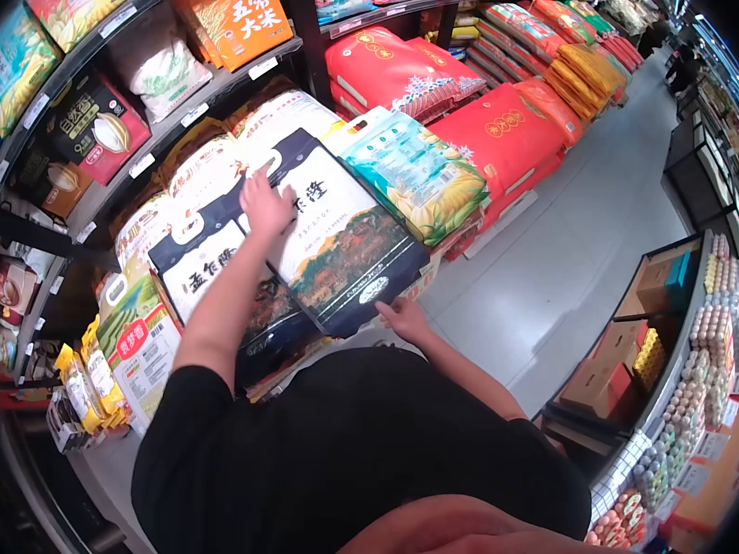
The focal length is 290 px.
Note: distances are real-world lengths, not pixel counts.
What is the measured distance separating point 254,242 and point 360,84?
0.766m

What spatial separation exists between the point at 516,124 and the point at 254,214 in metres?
0.998

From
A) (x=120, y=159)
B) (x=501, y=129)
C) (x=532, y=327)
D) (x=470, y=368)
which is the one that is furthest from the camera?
(x=532, y=327)

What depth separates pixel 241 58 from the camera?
0.656 metres

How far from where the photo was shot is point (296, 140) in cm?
63.6

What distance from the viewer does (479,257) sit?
1634mm

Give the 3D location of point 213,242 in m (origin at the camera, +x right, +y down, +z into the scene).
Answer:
(-0.391, -0.088, 0.637)

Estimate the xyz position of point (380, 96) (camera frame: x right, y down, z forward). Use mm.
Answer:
(44, -632, 854)

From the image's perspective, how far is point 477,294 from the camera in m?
1.641

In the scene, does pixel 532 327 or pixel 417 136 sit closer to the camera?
pixel 417 136

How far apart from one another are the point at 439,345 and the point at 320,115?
97.7cm

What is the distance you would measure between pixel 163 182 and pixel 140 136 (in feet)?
1.289

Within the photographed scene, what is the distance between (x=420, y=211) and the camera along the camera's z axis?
2.159 feet

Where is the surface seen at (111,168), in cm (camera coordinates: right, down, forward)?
(-83.6, -36.2, 58.5)

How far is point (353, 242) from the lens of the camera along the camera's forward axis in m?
0.596

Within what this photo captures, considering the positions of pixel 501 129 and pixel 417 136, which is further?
pixel 501 129

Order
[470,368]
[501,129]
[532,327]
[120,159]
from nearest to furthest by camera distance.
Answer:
[470,368]
[120,159]
[501,129]
[532,327]

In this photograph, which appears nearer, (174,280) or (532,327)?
(174,280)

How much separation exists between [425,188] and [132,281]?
0.801 m

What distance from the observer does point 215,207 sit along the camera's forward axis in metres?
0.665

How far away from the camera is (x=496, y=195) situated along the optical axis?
86.8 centimetres

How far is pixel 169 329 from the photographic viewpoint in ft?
1.703

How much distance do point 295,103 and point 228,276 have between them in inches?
36.63
